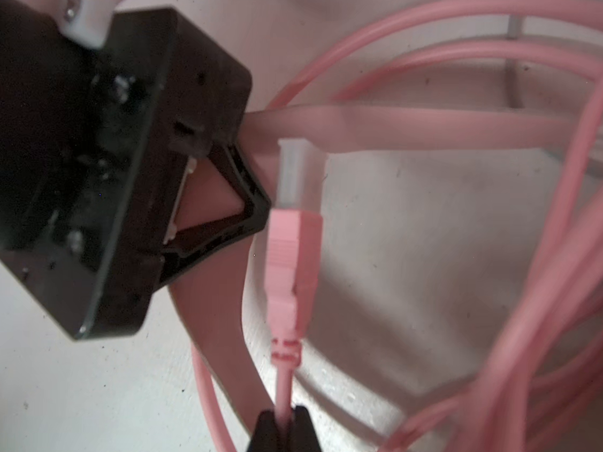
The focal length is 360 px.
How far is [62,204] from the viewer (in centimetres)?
8.0

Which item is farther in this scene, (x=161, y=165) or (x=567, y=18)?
(x=567, y=18)

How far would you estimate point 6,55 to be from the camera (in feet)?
0.22

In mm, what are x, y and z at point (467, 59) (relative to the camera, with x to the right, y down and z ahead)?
(67, -64, 150)

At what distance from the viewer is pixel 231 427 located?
0.18 m

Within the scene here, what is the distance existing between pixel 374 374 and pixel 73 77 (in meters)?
0.15

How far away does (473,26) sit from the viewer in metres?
0.15

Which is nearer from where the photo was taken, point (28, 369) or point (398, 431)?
point (398, 431)

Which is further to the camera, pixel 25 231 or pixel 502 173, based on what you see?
pixel 502 173

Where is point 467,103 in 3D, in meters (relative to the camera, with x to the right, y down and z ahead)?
(0.067, -0.047, 0.150)

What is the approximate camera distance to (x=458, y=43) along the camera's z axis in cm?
15.0

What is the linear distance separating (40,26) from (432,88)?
0.14 m

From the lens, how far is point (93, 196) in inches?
2.99

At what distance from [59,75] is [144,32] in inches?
0.88

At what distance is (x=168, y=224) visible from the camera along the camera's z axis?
7.9 centimetres

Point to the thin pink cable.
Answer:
[570,291]

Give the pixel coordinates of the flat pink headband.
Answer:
(402, 124)

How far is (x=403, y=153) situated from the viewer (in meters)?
0.16

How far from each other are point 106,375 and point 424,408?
0.19 m
